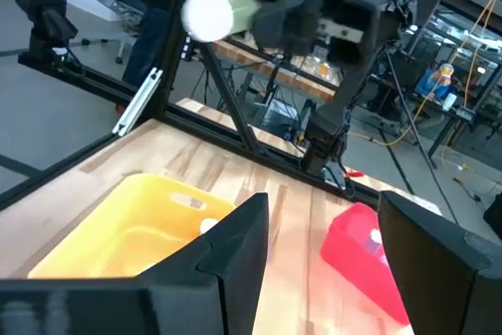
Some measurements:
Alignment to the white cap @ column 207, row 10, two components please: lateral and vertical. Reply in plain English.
6.3 centimetres to the left and 6.6 centimetres up, then it's aligned.
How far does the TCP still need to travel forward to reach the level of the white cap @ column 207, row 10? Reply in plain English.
Still 10.3 centimetres.
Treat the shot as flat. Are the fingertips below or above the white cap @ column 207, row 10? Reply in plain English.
In the shot, the fingertips are below the white cap @ column 207, row 10.
